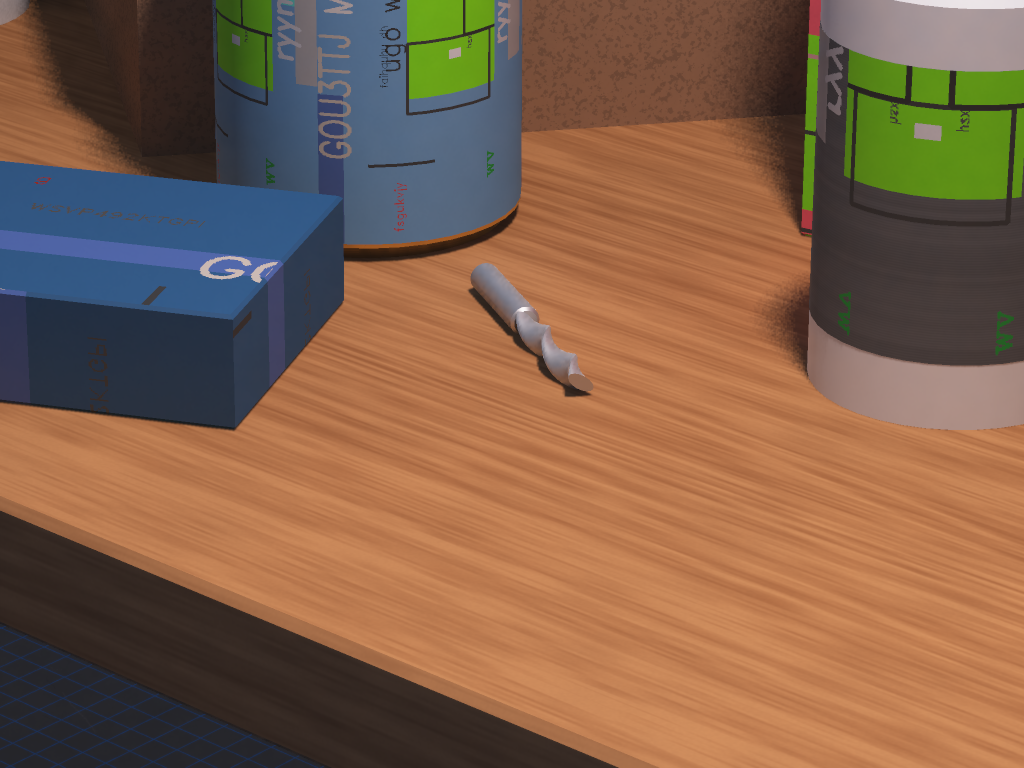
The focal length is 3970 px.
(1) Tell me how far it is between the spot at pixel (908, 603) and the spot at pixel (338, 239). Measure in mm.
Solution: roughly 191mm
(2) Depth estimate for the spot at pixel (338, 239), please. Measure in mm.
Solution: roughly 904mm
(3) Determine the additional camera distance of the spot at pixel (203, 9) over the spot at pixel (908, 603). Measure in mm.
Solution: roughly 219mm
